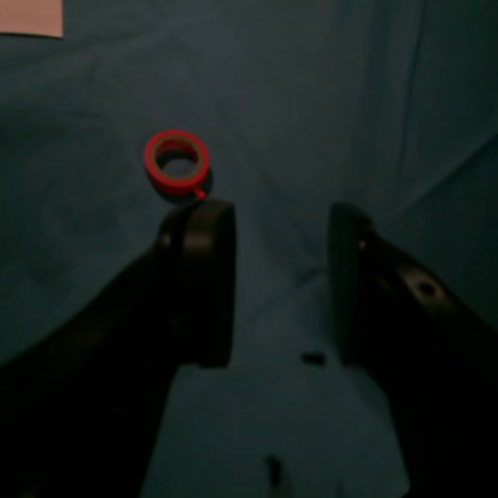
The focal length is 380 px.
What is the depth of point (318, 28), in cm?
38.0
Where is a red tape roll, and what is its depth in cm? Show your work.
Location: (175, 140)
Edges: (145, 159), (208, 166)
Span in pixels = √((208 - 145)² + (166 - 159)²) = 63 px
Actual span ≈ 4.4 cm
Distance from the camera = focal length × actual span / span in pixels = 380 × 4.4 / 63 = 26.5 cm
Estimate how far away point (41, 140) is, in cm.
25.8
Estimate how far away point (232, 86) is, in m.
0.325
